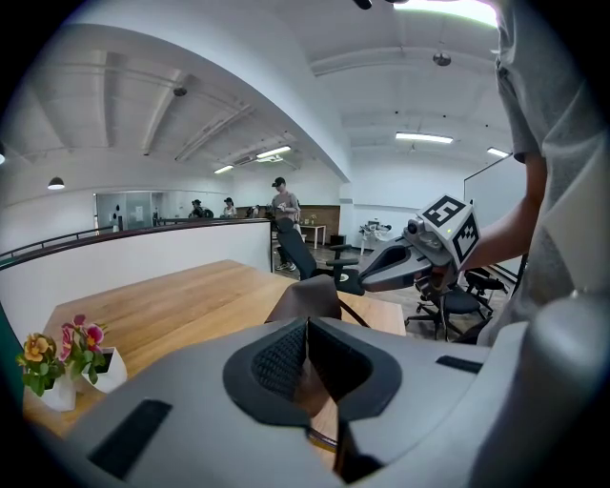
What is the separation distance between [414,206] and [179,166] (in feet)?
27.61

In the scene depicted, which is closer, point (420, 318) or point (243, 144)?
point (420, 318)

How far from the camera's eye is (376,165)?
12.022ft

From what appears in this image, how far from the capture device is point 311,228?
485.1cm

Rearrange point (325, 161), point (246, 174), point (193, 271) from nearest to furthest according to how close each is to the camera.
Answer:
point (193, 271)
point (325, 161)
point (246, 174)

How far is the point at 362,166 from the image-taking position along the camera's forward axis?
3838mm

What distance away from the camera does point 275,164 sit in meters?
5.05

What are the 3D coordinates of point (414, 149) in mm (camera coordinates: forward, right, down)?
(2696, 2737, -2419)

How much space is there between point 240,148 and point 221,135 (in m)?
0.91

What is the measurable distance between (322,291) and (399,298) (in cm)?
217.4

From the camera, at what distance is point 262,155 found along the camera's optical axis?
380.4cm

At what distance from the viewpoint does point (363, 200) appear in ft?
13.27

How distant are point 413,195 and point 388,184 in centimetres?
78.7

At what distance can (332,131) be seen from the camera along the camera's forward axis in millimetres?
2405

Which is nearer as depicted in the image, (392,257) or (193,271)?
(392,257)

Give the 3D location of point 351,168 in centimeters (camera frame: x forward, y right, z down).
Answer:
(394.7, 139.8, -234.1)

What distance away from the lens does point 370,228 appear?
374.0 centimetres
